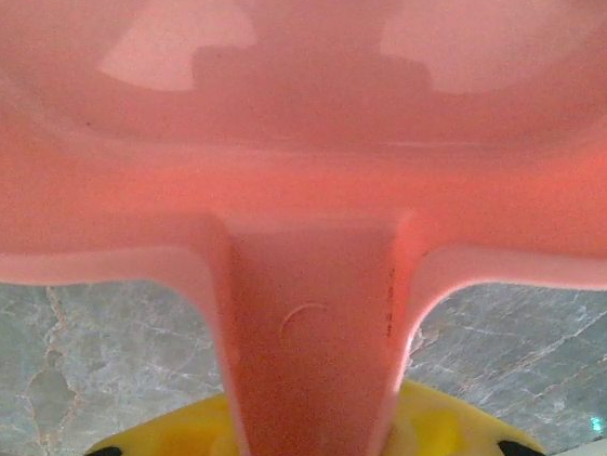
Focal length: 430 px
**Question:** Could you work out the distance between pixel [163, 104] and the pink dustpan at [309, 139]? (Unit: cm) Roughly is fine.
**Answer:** 3

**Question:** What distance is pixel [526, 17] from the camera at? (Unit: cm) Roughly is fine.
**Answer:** 7

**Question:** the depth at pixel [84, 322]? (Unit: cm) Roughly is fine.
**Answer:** 13

